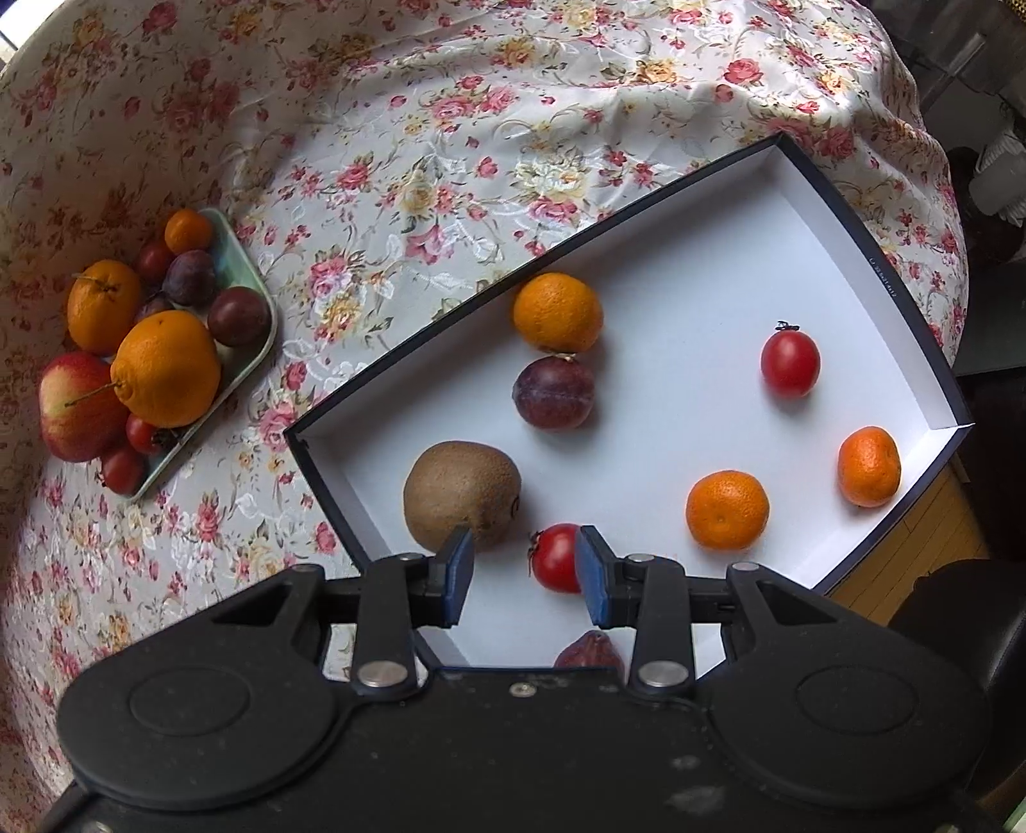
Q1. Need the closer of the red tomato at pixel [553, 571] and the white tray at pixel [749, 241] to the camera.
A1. Going with the red tomato.

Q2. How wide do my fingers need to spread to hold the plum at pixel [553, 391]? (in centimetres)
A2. Something like 3.7 cm.

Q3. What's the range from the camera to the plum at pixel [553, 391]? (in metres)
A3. The depth is 0.210 m.

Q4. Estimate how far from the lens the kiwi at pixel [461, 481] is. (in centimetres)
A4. The camera is 19.5 cm from the kiwi at pixel [461, 481].

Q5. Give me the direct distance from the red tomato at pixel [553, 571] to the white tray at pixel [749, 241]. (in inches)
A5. Close to 8.4 in.

